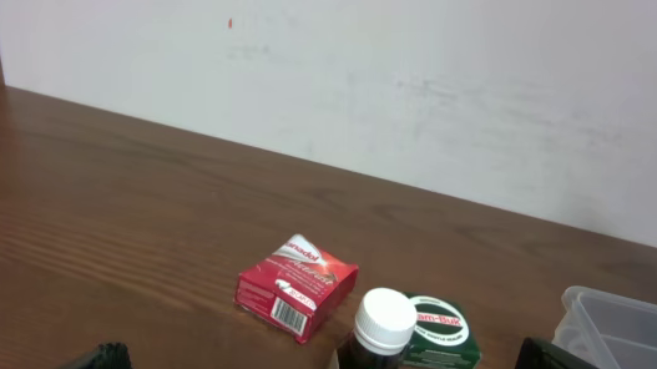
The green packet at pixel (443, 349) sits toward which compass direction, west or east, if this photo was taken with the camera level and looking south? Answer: west
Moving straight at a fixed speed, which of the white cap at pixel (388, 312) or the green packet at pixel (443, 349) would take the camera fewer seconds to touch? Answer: the white cap
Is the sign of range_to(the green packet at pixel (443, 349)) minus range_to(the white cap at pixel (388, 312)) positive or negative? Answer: positive
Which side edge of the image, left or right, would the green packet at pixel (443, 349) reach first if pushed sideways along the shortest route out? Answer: right
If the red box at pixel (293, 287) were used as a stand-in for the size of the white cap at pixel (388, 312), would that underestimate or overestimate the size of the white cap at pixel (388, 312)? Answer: overestimate
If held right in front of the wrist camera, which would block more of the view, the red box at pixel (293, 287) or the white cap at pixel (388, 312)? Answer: the red box
